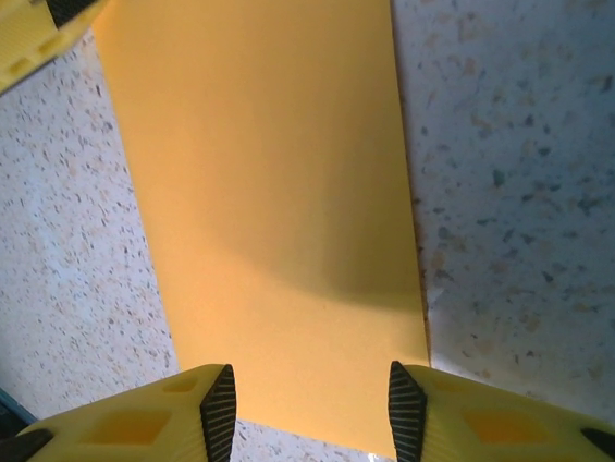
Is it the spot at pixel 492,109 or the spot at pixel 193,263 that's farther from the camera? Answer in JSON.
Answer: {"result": "spot at pixel 193,263"}
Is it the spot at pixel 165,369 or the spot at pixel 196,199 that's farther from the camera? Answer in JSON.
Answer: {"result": "spot at pixel 165,369"}
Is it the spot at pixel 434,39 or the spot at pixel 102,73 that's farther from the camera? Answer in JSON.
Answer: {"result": "spot at pixel 102,73"}
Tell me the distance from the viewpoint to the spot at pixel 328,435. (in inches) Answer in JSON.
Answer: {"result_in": 5.2}
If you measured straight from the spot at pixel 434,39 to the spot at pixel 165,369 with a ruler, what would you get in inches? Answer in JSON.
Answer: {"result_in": 6.4}
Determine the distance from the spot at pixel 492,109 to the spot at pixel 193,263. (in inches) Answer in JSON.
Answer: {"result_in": 4.1}
